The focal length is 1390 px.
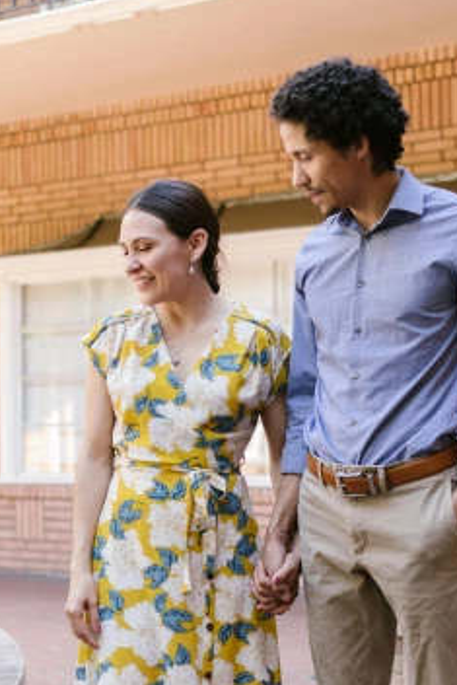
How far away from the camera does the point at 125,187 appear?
38.3ft

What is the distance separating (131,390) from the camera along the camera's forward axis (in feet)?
9.58

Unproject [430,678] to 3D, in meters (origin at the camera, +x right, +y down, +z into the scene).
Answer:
(0.39, 0.65, 2.68)

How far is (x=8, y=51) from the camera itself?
9.81 m

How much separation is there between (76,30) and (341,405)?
6953 mm

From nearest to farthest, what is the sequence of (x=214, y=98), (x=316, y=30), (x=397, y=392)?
1. (x=397, y=392)
2. (x=316, y=30)
3. (x=214, y=98)

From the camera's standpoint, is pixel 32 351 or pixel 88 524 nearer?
pixel 88 524

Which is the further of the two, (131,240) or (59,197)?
(59,197)

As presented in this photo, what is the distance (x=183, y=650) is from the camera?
2836 millimetres

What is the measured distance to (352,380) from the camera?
279 centimetres

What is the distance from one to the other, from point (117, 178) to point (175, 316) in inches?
348

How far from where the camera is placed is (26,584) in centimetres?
1087

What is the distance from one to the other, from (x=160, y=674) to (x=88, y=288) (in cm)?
899

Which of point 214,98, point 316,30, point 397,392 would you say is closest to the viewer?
point 397,392

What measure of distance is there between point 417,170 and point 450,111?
469 millimetres

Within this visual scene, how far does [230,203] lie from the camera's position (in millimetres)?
10966

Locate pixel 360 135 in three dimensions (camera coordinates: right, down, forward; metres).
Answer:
(0.26, -0.41, 2.77)

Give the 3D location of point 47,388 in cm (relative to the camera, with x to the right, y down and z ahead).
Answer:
(-155, 39, 1194)

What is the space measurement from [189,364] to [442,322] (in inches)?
21.6

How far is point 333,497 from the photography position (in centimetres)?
280

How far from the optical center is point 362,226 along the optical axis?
2875 mm

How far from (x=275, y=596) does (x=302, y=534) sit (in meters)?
0.14

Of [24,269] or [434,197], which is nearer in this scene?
[434,197]
